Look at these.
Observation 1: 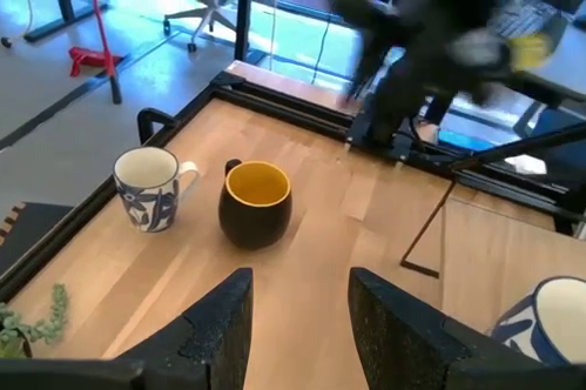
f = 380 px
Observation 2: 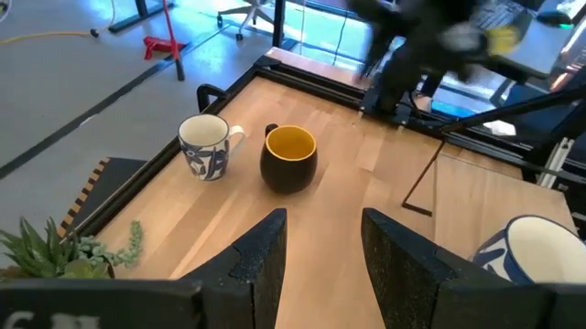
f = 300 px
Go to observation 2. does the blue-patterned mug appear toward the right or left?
right
